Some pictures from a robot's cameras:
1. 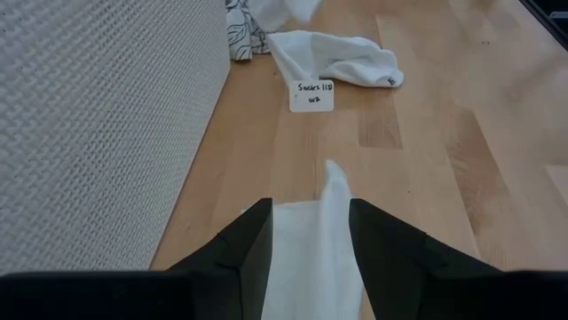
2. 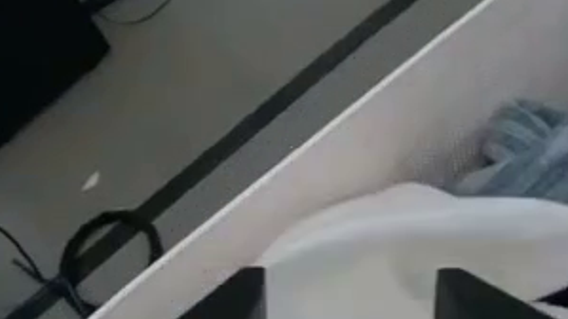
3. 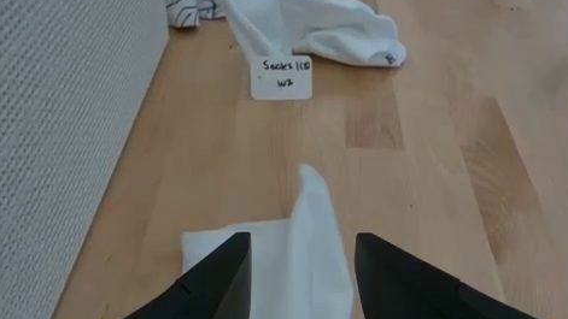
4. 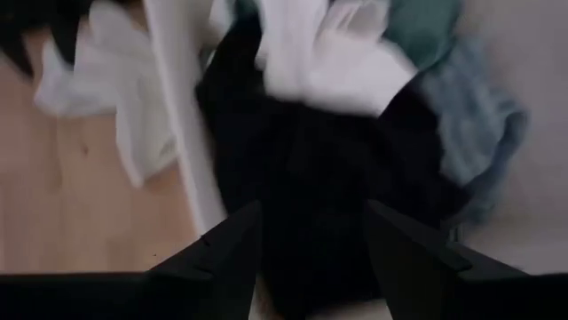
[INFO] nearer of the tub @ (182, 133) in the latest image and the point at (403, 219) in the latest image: the point at (403, 219) in the latest image
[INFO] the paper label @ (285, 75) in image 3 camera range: 12.5 in
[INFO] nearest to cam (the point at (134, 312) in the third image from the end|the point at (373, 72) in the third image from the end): the point at (134, 312) in the third image from the end
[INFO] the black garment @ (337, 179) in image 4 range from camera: 7.5 in
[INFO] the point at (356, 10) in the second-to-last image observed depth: 13.0 in
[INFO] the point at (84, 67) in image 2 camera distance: 78.0 in
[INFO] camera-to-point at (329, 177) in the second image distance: 11.1 in
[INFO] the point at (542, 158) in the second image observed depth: 11.2 in
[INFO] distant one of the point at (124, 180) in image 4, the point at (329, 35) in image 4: the point at (124, 180) in image 4
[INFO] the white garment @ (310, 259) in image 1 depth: 8.0 in
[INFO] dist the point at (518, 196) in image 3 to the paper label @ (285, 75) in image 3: 7.4 in
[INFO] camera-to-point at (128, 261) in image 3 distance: 8.6 in
